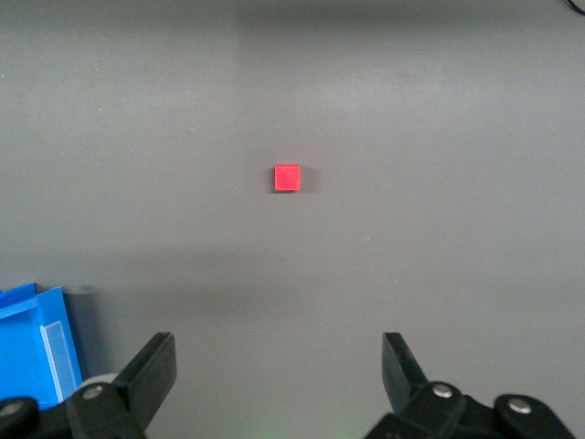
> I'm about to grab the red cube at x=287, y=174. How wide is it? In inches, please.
1.5 inches.
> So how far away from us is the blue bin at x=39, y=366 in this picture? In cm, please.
57.4 centimetres.
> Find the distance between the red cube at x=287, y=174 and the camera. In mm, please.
535 millimetres.
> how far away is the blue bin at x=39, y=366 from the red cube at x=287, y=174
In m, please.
0.513 metres.
